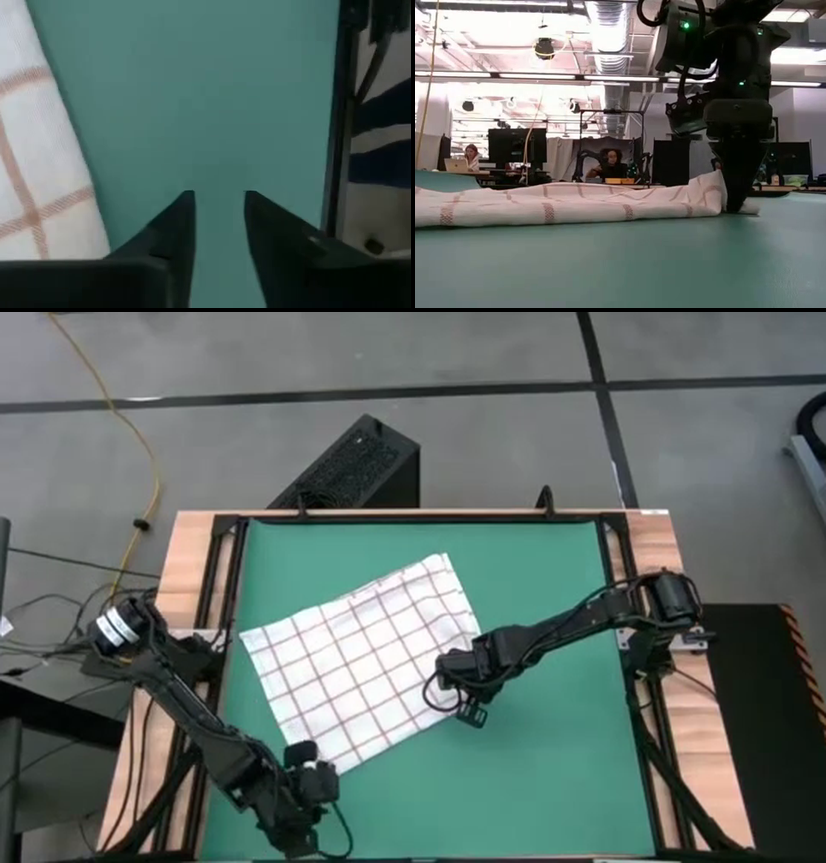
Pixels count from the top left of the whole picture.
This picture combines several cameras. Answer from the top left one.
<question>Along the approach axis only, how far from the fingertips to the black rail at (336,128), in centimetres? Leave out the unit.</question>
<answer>7.0</answer>
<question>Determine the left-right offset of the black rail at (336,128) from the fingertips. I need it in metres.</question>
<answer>right by 0.078</answer>
